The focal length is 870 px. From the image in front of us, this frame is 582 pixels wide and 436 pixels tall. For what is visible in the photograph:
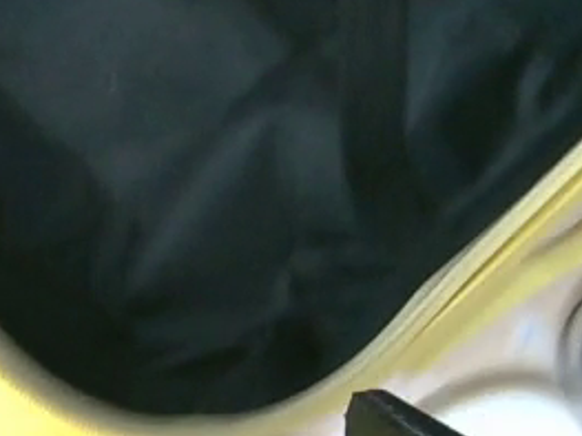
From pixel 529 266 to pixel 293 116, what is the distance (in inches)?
3.97

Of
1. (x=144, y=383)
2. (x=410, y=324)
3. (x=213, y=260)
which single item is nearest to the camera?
(x=410, y=324)

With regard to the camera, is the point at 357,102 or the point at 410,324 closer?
the point at 410,324

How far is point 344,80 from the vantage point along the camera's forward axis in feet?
1.041

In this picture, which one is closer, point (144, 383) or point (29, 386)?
point (29, 386)

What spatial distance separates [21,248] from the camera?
1.075 feet

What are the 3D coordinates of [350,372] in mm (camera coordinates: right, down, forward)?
(16, 42, 240)

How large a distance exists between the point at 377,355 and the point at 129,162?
14.4 cm

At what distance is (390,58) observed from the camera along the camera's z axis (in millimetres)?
319

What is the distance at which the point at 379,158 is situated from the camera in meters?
0.310

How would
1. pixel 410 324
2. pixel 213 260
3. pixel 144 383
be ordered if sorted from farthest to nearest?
pixel 213 260 → pixel 144 383 → pixel 410 324

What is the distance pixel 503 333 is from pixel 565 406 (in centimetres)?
3.5

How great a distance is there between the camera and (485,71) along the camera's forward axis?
0.323 metres

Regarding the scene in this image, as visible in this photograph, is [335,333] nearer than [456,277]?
No

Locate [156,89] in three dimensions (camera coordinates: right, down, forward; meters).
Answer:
(-0.053, -0.050, 0.340)

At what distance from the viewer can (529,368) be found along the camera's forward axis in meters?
0.352

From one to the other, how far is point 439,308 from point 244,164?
0.373 feet

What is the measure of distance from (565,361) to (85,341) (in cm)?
18.0

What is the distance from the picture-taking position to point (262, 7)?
343 mm

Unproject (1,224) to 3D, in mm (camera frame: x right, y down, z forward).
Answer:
(-113, 2, 328)

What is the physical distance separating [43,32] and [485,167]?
17.9 centimetres

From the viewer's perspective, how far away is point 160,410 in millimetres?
275

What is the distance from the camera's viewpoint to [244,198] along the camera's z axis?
0.330 meters
